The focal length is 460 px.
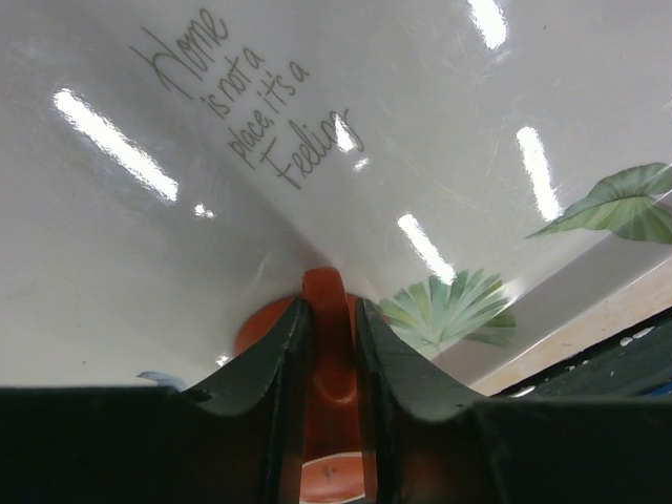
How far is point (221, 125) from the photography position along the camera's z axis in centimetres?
12.5

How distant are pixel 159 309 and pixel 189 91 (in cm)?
8.1

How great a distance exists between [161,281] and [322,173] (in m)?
0.067

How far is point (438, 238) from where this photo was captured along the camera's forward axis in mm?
163

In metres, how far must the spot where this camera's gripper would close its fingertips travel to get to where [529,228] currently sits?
0.081

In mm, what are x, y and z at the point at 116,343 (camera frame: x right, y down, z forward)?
(-83, 35, 170)

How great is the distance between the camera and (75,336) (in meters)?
0.165

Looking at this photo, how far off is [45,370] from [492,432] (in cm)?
18.5

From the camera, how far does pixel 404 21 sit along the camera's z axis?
0.116m

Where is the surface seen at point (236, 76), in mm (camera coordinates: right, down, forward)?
(-26, -46, 117)

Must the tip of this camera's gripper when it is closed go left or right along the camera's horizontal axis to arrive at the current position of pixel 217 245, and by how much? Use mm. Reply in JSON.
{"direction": "left", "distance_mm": 37}

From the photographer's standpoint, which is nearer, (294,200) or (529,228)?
(294,200)

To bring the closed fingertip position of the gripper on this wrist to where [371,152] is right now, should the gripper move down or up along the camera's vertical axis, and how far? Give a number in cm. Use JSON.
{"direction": "up", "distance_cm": 4.9}

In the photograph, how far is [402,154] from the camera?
0.458ft

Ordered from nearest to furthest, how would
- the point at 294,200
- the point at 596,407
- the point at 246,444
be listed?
the point at 596,407 < the point at 246,444 < the point at 294,200

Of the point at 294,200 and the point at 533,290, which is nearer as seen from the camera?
the point at 294,200

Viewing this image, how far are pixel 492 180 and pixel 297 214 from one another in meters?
0.066

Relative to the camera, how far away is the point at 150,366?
0.180 m

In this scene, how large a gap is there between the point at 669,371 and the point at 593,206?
154 millimetres

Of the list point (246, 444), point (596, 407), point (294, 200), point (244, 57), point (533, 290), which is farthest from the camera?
point (533, 290)

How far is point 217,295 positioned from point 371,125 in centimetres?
8.0

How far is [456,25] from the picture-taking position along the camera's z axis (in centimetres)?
11.9

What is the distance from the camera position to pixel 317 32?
0.114m

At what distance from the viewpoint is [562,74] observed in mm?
133

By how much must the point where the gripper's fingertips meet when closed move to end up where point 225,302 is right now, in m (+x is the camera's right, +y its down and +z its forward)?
(-0.039, -0.001, 0.016)

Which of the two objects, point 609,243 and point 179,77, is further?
point 609,243

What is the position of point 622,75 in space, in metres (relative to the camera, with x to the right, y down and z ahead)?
(0.086, -0.053, 0.136)
